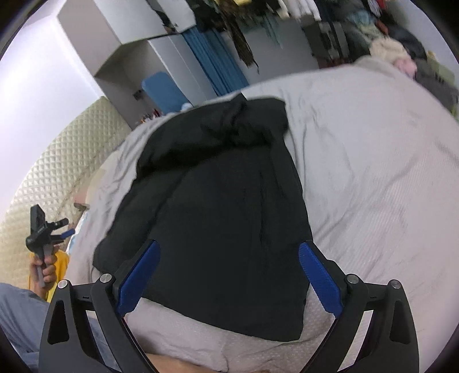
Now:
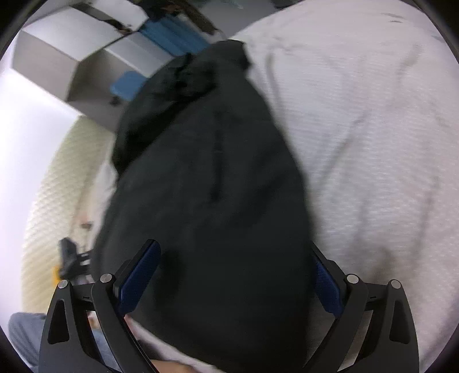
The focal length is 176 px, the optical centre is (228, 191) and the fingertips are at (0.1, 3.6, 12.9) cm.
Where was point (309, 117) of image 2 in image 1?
[320, 199]
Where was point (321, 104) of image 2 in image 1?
[331, 192]
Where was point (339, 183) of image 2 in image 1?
[328, 245]
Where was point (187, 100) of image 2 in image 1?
[232, 145]
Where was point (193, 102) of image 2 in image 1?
[237, 149]
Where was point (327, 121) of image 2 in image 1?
[331, 205]
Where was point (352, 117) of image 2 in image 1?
[347, 206]
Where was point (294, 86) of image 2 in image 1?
[317, 169]
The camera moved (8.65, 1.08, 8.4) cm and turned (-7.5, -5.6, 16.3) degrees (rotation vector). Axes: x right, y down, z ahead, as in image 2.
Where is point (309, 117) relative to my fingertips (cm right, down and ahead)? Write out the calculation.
In image 1: (320, 199)
Lens distortion: too large to triangulate
Estimated depth ≈ 16.1 cm
Right of the camera ≈ 8.7 cm
Down from the camera ≈ -7.9 cm
Offset = (right, down, depth) - fingertips = (8.7, -7.9, 16.1) - (0.1, 3.6, 12.9) = (8.6, -11.5, 3.2) cm
Is that point where the fingertips would close? no
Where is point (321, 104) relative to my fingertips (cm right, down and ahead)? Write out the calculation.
In image 1: (331, 192)
Lens distortion: too large to triangulate
Estimated depth ≈ 15.4 cm
Right of the camera ≈ 10.1 cm
Down from the camera ≈ -9.4 cm
Offset = (right, down, depth) - fingertips = (10.1, -9.4, 15.4) - (0.1, 3.6, 12.9) = (10.0, -13.0, 2.5) cm
Is that point where the fingertips would close? no
